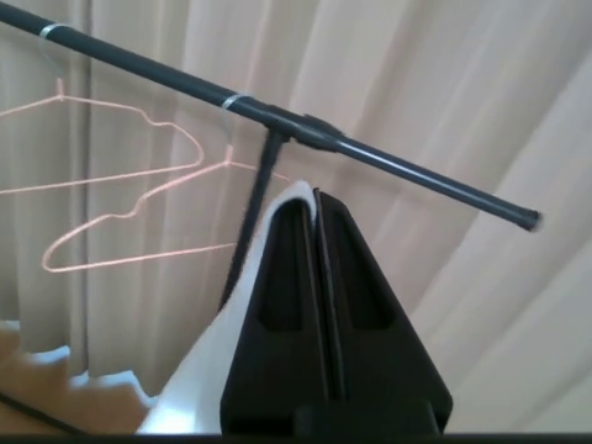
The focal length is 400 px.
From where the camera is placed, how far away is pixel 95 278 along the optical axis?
1.05 metres

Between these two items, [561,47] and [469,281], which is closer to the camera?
[561,47]

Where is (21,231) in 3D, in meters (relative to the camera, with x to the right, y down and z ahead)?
(-0.736, 0.025, 1.053)

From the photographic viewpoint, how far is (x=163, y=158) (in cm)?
85.3

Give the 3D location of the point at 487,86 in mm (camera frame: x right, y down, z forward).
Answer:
(299, -210, 637)

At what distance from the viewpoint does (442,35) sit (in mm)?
624

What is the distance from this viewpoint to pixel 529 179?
0.68m

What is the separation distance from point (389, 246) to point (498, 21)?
0.42 metres

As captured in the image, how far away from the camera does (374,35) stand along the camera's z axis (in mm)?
659

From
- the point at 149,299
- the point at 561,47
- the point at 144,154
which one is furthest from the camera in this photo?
the point at 149,299

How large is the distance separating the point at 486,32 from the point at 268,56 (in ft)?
1.16

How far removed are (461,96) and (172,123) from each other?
0.52 m

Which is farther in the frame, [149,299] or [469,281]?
[149,299]

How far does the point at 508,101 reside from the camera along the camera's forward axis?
25.19 inches

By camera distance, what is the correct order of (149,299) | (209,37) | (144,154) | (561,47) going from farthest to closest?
(149,299), (144,154), (209,37), (561,47)

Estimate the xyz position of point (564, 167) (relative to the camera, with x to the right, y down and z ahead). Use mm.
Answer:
(429, -88, 657)

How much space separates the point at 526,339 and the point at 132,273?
37.67 inches

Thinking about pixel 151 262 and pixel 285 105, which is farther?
pixel 151 262

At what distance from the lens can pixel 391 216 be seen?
77.8 centimetres

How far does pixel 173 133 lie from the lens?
2.661ft

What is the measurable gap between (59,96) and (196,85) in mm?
525

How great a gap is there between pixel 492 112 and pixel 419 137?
0.377 ft

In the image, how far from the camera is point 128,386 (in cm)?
136.9
